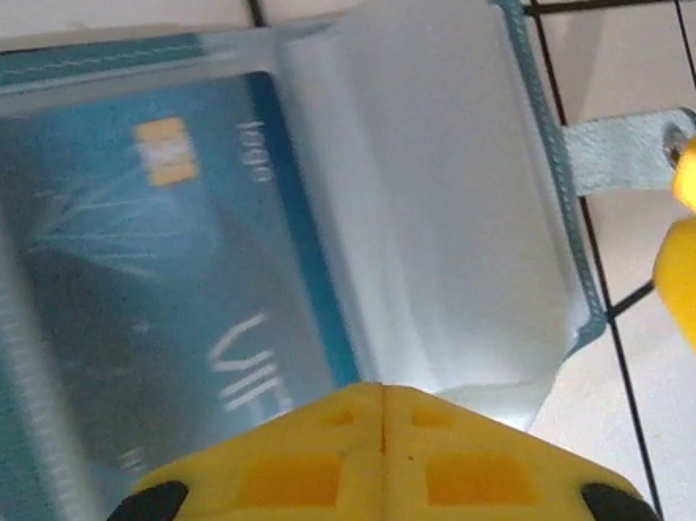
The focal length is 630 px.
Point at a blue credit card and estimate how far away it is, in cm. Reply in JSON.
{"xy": [157, 217], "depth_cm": 10.6}
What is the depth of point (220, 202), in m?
0.113
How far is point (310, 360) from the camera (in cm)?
12.1
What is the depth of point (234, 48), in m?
0.119
